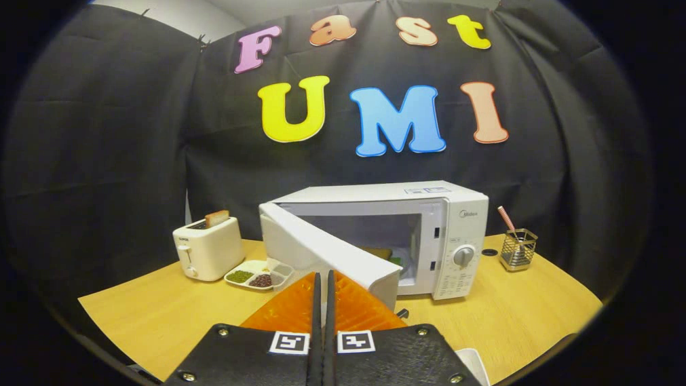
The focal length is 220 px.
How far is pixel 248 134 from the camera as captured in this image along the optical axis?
0.850m

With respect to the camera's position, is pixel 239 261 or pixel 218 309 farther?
pixel 239 261

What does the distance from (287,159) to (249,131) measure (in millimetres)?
232

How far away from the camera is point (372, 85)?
29.29 inches

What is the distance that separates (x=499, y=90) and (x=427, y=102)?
355 mm

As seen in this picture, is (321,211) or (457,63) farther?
(457,63)

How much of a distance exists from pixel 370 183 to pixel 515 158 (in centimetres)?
60.1

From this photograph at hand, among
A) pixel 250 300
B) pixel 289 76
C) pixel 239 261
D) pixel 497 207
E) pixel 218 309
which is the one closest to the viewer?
pixel 218 309

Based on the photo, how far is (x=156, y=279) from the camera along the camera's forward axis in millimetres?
417

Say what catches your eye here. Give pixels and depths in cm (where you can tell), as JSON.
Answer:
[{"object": "small wire-mesh holder", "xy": [518, 249]}, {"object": "white microwave", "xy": [423, 231], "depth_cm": 35.7}, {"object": "white sectioned tray", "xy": [258, 274], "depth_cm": 52.6}, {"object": "table", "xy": [158, 313]}, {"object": "food", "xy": [385, 253]}, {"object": "round dial", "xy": [463, 256], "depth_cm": 32.6}]

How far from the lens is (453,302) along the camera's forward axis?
356mm

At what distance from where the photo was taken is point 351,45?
74.0 cm

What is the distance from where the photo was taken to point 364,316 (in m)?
0.090

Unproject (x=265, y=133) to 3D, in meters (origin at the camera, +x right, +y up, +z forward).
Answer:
(-0.313, 0.275, 0.836)

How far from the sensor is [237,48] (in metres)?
0.833

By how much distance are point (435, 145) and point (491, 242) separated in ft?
1.471

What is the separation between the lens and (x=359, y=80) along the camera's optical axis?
75.1 cm

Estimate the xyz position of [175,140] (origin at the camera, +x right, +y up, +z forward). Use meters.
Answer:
(-0.806, 0.289, 0.824)
